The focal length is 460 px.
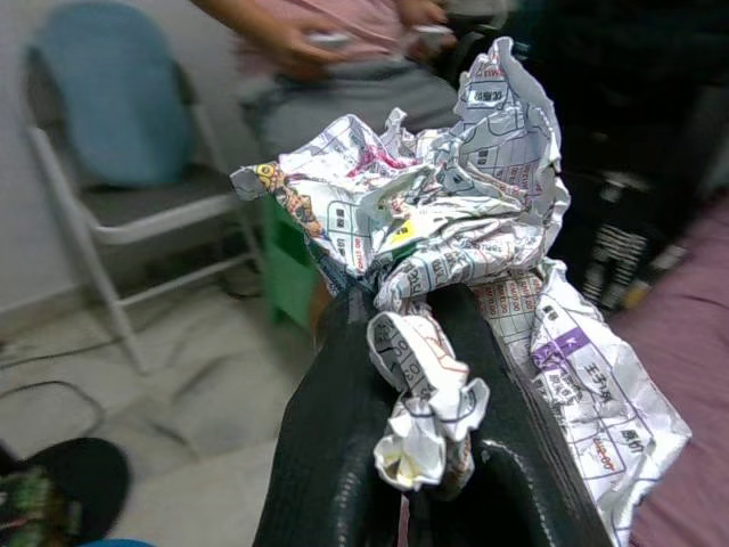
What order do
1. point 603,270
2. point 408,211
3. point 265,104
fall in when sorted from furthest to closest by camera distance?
1. point 603,270
2. point 265,104
3. point 408,211

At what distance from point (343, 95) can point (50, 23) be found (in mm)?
748

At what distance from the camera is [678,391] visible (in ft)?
1.791

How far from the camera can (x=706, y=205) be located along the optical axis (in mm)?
1038

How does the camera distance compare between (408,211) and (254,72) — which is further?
(254,72)

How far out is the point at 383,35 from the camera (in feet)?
2.934

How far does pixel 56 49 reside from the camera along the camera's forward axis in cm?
105.2

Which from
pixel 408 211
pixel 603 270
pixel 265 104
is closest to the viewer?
pixel 408 211

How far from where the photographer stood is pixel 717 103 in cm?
89.6

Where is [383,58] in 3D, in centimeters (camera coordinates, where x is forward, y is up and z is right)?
(89.9, 41.4, 3.8)

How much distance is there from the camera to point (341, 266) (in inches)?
3.32

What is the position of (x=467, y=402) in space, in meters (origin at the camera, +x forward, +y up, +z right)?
(0.058, -0.017, 0.013)

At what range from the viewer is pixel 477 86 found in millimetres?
108

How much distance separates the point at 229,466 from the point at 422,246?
993 mm

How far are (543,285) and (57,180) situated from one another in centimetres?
126.1

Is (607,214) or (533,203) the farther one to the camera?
(607,214)

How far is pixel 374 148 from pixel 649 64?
105.0 centimetres

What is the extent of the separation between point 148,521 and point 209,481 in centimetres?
12.0

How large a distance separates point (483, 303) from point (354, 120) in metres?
0.060

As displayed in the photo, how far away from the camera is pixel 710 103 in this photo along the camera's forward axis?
0.895m

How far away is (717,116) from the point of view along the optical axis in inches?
36.09

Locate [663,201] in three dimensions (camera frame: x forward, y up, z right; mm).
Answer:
(991, 150, 649)

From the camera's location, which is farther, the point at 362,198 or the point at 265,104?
the point at 265,104
